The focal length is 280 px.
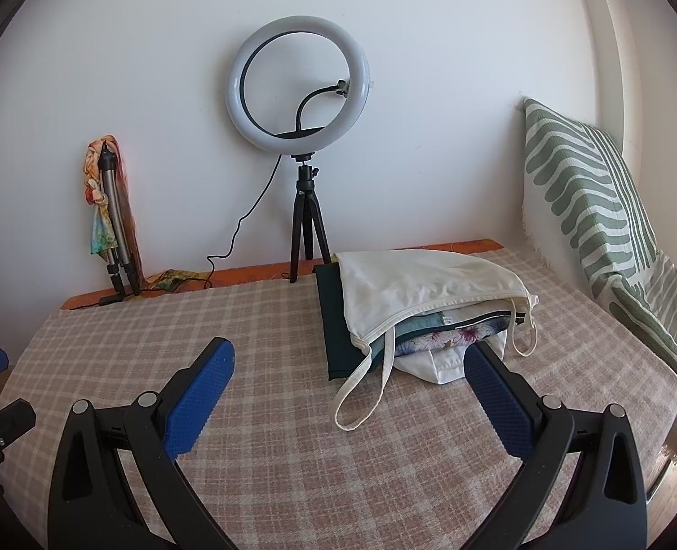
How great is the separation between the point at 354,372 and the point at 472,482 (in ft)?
0.518

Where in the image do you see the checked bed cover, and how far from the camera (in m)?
[265,339], 0.363 m

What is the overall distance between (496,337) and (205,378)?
1.078 feet

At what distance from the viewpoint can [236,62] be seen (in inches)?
13.54

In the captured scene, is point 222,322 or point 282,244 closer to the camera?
point 222,322

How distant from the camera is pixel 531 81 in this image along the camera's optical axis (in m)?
0.476

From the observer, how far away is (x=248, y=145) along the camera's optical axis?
1.502 feet

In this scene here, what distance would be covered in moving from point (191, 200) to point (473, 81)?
672 millimetres

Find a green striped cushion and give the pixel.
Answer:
(584,195)

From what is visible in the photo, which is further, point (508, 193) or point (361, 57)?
point (508, 193)

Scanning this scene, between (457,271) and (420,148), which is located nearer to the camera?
(457,271)

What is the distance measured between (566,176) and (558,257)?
194 millimetres

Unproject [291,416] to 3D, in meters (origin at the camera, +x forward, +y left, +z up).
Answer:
(0.256, 0.049, -0.146)

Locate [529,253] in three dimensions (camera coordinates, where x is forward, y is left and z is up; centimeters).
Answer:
(56.4, -46.8, 4.8)

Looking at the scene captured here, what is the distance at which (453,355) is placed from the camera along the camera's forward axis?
290mm

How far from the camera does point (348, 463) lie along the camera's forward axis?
0.682 feet

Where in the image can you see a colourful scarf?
(101, 234)

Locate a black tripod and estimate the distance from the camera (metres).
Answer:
[306,222], 0.510 metres

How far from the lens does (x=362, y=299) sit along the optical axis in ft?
1.067

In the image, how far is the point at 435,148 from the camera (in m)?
0.535

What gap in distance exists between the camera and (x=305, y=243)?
0.556m
